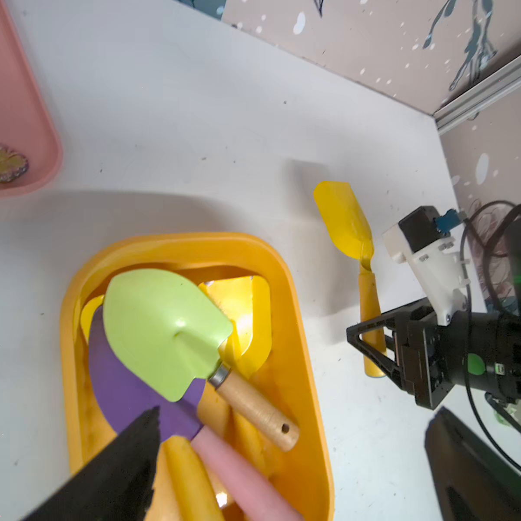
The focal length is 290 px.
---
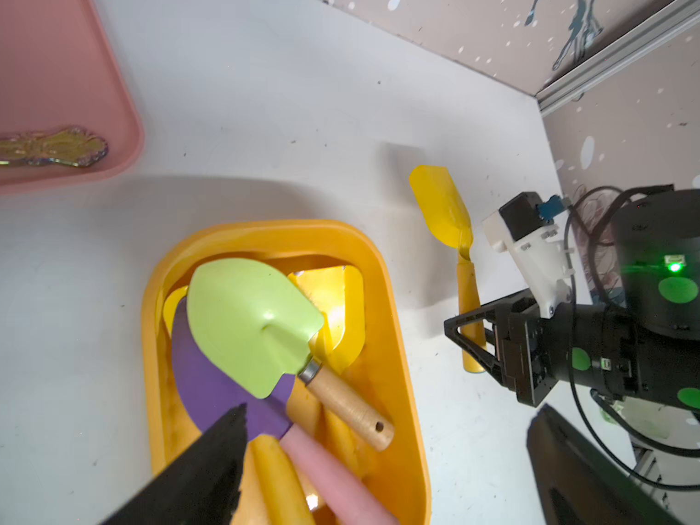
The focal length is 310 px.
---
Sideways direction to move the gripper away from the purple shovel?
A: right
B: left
A
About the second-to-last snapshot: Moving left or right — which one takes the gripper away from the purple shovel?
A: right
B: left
A
